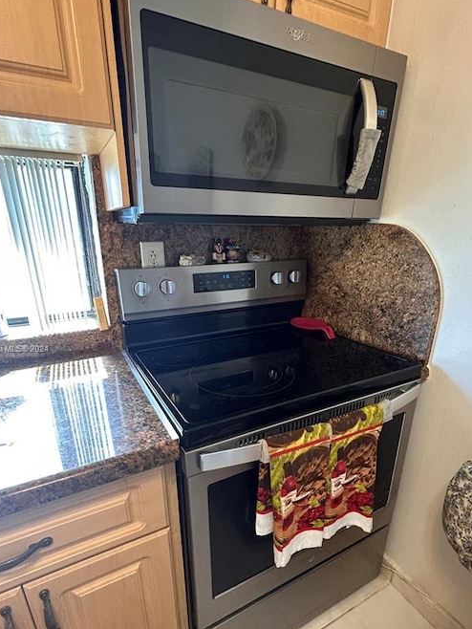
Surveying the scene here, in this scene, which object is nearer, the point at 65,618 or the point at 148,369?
the point at 65,618

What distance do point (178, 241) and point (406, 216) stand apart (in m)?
0.77

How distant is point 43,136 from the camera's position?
921 millimetres

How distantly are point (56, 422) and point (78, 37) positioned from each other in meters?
0.82

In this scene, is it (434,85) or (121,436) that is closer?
(121,436)

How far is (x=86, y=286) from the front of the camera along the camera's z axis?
125 cm

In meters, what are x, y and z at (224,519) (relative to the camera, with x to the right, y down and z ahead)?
(-0.03, 0.51, 0.80)

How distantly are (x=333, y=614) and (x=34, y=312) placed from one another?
1554mm

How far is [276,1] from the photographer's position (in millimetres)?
928

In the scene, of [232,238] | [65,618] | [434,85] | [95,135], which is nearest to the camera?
[65,618]

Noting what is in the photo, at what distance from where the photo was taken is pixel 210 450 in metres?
0.71

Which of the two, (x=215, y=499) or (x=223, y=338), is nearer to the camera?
(x=215, y=499)

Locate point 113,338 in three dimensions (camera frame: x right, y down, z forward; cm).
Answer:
(-45, 10, 123)

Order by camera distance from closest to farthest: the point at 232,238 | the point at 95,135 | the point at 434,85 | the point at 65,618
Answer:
the point at 65,618 < the point at 95,135 < the point at 434,85 < the point at 232,238

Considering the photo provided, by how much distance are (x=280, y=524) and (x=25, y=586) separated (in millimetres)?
556

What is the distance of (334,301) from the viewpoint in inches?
54.8

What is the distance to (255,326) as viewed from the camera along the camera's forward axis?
1.42m

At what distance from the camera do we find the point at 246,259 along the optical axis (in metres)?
1.40

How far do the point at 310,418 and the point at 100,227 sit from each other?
883 millimetres

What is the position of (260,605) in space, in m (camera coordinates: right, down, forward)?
(0.07, 0.88, 0.93)

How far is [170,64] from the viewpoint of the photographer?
802mm

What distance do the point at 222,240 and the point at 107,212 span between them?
42 cm

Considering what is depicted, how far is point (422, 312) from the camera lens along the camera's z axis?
110 cm
